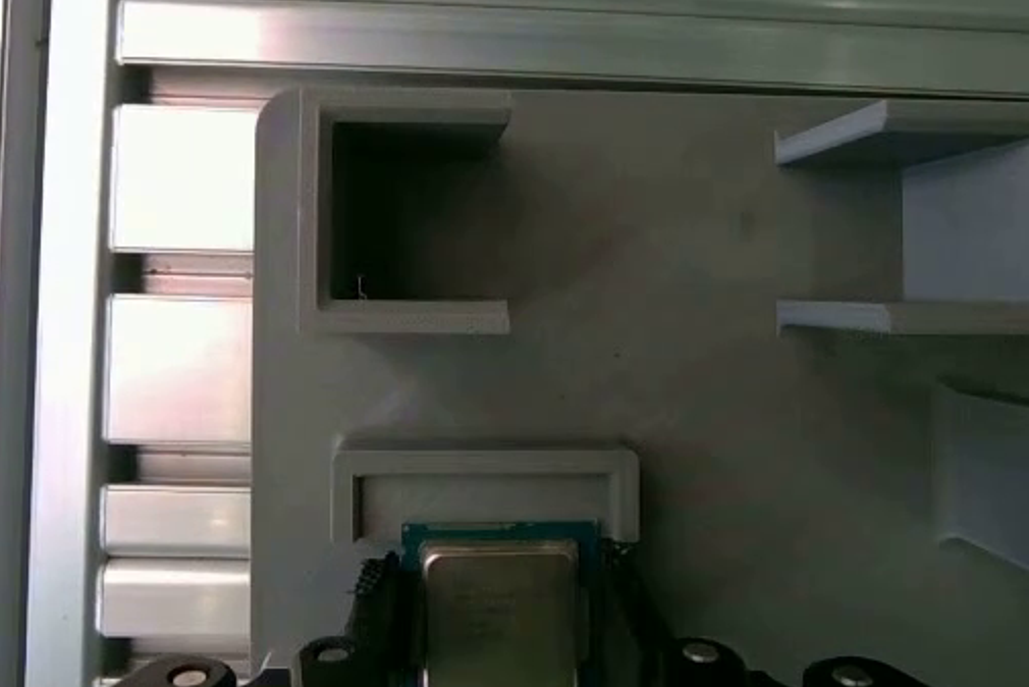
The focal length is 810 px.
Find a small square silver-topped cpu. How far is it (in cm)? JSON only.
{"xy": [502, 600], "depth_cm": 14.2}
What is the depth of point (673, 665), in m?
0.106
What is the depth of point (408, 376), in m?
0.163
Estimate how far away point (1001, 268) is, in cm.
14.1
